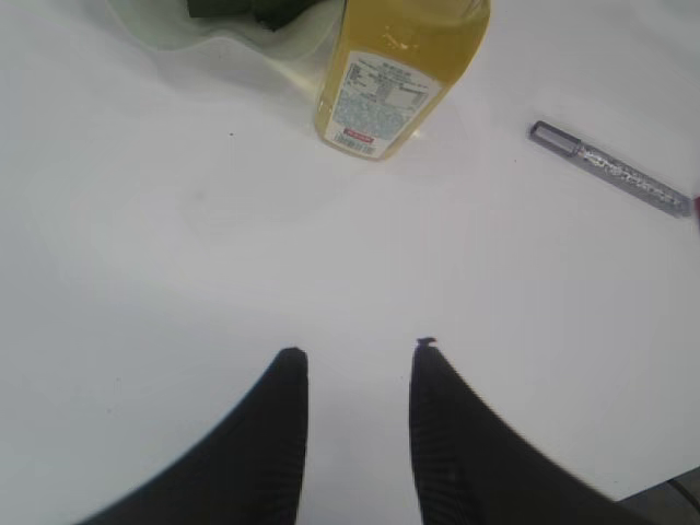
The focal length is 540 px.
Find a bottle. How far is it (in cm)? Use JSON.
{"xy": [405, 51], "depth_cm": 22.1}
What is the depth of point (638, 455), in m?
0.360
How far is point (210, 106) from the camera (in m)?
0.334
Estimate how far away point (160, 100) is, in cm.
32.8
